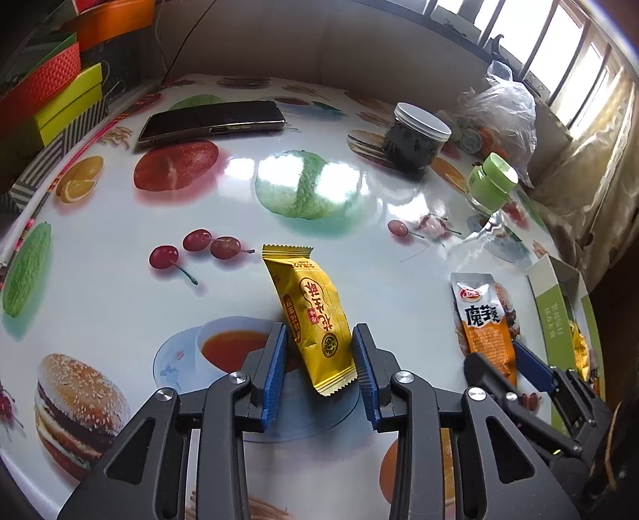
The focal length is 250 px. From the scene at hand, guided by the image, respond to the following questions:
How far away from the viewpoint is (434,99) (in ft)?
1.258

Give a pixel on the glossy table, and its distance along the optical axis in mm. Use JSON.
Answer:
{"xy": [120, 248], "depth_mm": 127}

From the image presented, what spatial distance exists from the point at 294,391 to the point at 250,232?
0.334 feet

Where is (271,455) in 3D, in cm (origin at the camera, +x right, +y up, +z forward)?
(-2.2, -9.0, 9.3)

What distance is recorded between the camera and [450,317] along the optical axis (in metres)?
0.157

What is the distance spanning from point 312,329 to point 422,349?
0.079 metres

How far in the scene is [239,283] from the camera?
0.450ft

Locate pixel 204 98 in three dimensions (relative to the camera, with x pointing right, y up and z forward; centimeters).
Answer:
(-15.9, 23.9, 25.7)

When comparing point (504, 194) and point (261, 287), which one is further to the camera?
point (504, 194)

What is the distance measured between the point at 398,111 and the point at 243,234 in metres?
0.209

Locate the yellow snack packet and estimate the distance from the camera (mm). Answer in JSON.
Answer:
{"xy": [316, 316], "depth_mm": 112}

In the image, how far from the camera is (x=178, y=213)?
5.96 inches

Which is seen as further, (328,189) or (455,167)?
(455,167)

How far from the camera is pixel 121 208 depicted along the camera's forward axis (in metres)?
0.142

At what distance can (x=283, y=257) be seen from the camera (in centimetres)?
12.5

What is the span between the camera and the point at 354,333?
0.110 meters

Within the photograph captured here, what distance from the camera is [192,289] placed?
0.419ft

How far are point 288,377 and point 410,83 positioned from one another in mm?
534

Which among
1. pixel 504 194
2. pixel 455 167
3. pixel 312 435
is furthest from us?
pixel 455 167
